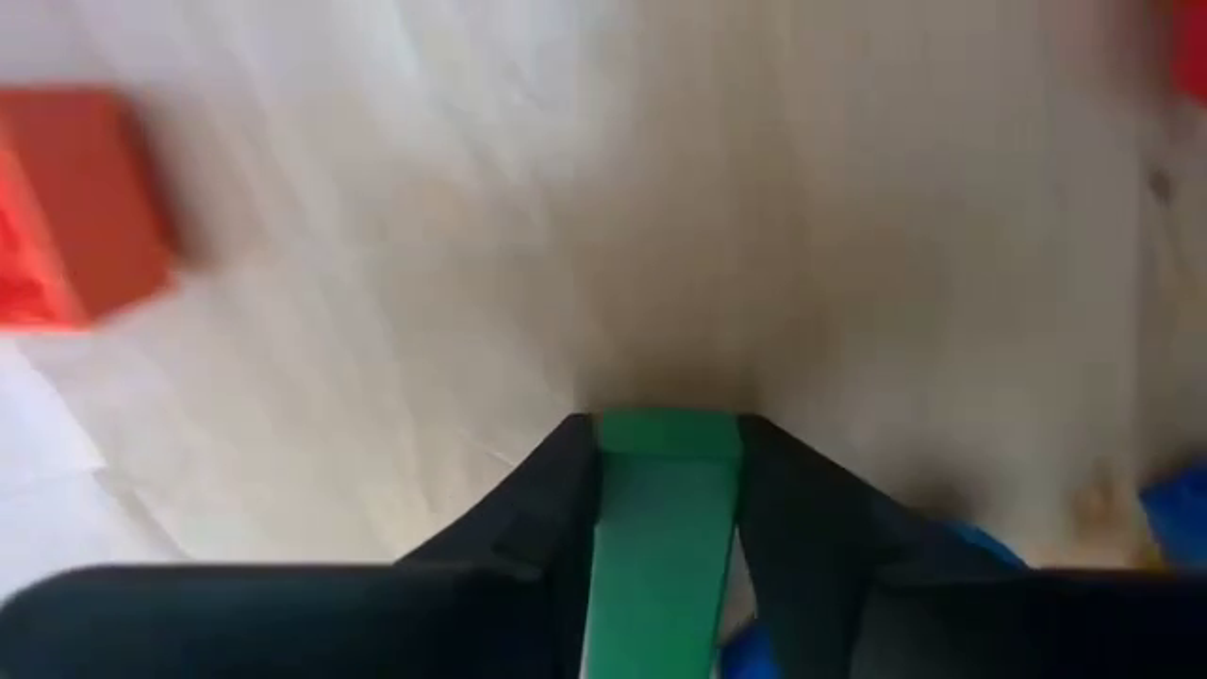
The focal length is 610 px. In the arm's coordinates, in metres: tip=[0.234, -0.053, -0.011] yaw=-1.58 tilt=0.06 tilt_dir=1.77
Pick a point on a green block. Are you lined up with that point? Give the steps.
Green block: pixel (661, 519)
Spot straight below the gripper: (665, 452)
Error right in the picture ≈ -0.001 m
Error up in the picture ≈ -0.004 m
Picture right, in the arm's axes = (cos(yaw), sin(yaw)) = (cos(-1.58), sin(-1.58)) = (-0.009, -1.000)
Picture up, in the arm's axes = (-sin(yaw), cos(yaw)) = (1.000, -0.009)
Move = error right × picture right + error up × picture up = -0.001 × (-0.009, -1.000) + (-0.004) × (1.000, -0.009) = (-0.004, 0.001) m
Target = tip + move = (0.234, -0.053) + (-0.004, 0.001) = (0.230, -0.052) m
Length of the move = √((-0.004)² + 0.001²) = 0.004 m
Lined up (within 0.02 m)? 0.004 < 0.02, so yes
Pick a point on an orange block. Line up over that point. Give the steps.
Orange block: pixel (76, 210)
Spot straight below the gripper: (665, 452)
Error right in the picture ≈ -0.081 m
Error up in the picture ≈ 0.045 m
Picture right, in the arm's axes = (cos(yaw), sin(yaw)) = (cos(-1.58), sin(-1.58)) = (-0.009, -1.000)
Picture up, in the arm's axes = (-sin(yaw), cos(yaw)) = (1.000, -0.009)
Move = error right × picture right + error up × picture up = -0.081 × (-0.009, -1.000) + 0.045 × (1.000, -0.009) = (0.046, 0.081) m
Target = tip + move = (0.234, -0.053) + (0.046, 0.081) = (0.280, 0.028) m
Length of the move = √(0.046² + 0.081²) = 0.093 m
Lined up before the move (within 0.02 m)? 0.093 ≥ 0.02, so no
